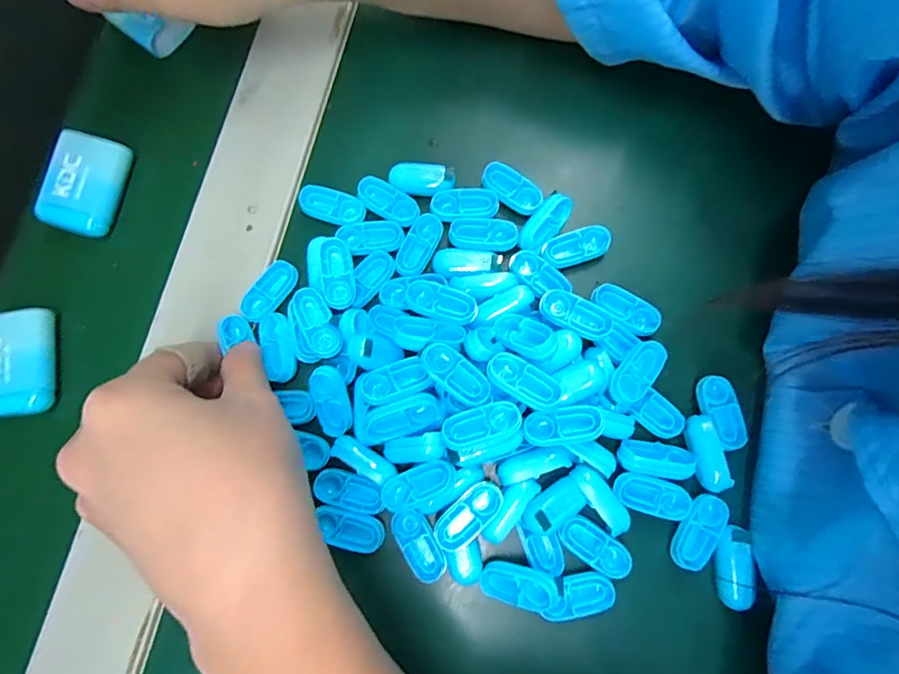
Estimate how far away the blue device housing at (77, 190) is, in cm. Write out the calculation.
Edges: (99, 136), (68, 231)
True size ≈ 5.4 cm
Apparent size = √((99 - 68)² + (231 - 136)²) = 100 px
Focal length ≈ 500 px
Depth = focal length × true size / apparent size = 500 × 5.4 / 100 = 27.0 cm
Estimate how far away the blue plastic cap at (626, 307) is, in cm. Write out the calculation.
Edges: (594, 289), (657, 330)
True size ≈ 3.7 cm
Apparent size = √((657 - 594)² + (330 - 289)²) = 75 px
Depth = focal length × true size / apparent size = 500 × 3.7 / 75 = 24.7 cm
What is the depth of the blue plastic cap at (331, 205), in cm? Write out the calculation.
Edges: (298, 195), (365, 217)
True size ≈ 3.6 cm
Apparent size = √((365 - 298)² + (217 - 195)²) = 71 px
Depth = focal length × true size / apparent size = 500 × 3.6 / 71 = 25.4 cm
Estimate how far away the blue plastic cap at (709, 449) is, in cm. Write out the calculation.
Edges: (695, 415), (719, 493)
True size ≈ 3.7 cm
Apparent size = √((719 - 695)² + (493 - 415)²) = 82 px
Depth = focal length × true size / apparent size = 500 × 3.7 / 82 = 22.6 cm
